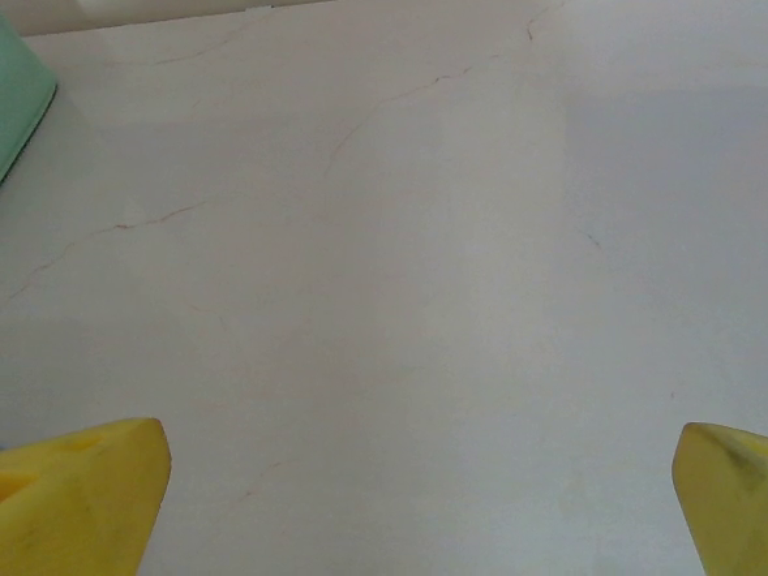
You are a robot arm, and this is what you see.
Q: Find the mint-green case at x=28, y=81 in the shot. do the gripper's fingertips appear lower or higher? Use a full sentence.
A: The gripper's fingertips are lower in the shot.
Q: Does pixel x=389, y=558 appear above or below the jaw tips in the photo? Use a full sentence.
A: In the photo, pixel x=389, y=558 is below the jaw tips.
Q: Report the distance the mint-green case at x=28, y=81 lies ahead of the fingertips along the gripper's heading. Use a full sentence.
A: Along the tool axis, the mint-green case at x=28, y=81 sits beyond the tool tip by 27.7 centimeters.
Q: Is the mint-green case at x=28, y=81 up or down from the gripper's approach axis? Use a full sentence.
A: In gripper coordinates, the vertical direction toward the mint-green case at x=28, y=81 is up.
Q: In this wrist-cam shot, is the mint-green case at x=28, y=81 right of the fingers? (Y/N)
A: N
